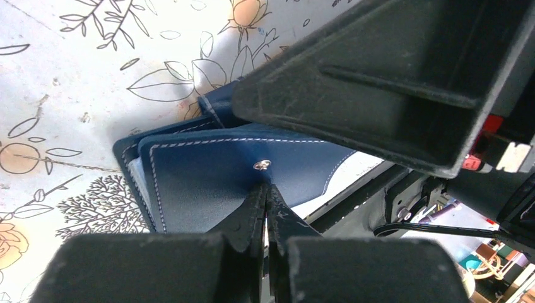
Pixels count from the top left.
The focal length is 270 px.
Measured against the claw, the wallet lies left.
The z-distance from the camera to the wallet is 116 millimeters.
